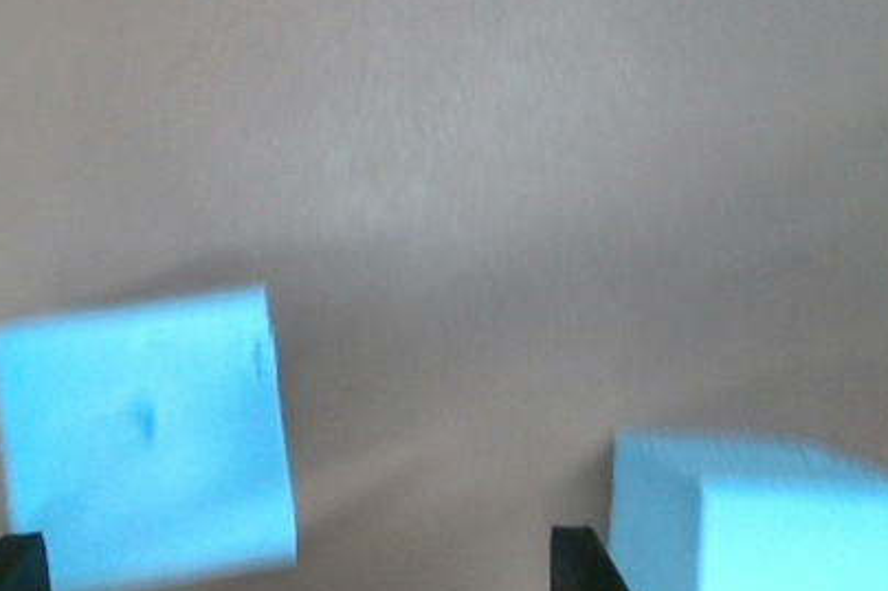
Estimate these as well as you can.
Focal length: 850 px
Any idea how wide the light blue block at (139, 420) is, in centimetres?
Just about 5.9 centimetres.
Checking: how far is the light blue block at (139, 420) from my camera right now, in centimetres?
18.2 centimetres from the camera.
